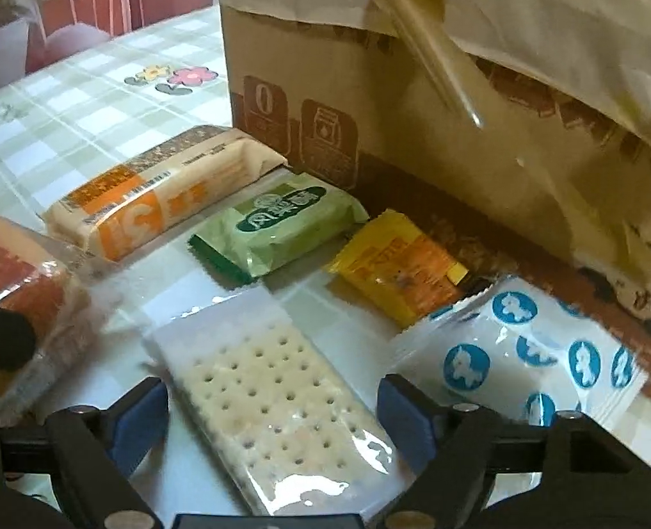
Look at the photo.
Estimate the camera's range to the spot at column 642, row 183. Reply in plain English. 12.5 cm from the camera.
I want the one farther from the camera, the spot at column 408, row 276 or the spot at column 187, row 118. Reply in plain English. The spot at column 187, row 118 sits farther back.
Which is nearer to us in this shot, the spot at column 109, row 432 or the spot at column 329, row 473? Reply in plain English. It looks like the spot at column 109, row 432 is nearer.
